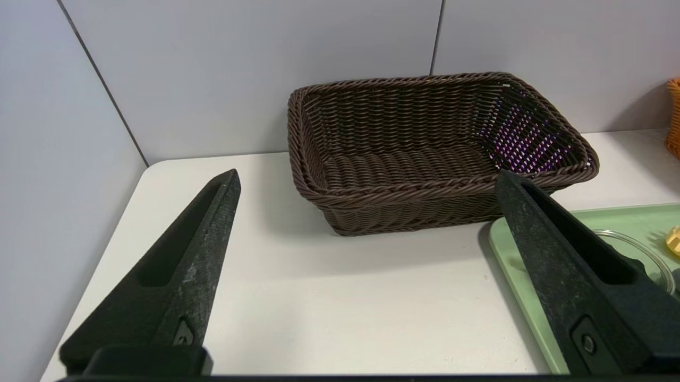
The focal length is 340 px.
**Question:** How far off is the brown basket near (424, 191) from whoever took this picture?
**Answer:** 30.0 centimeters

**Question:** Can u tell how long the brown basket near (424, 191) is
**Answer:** 30.0 centimeters

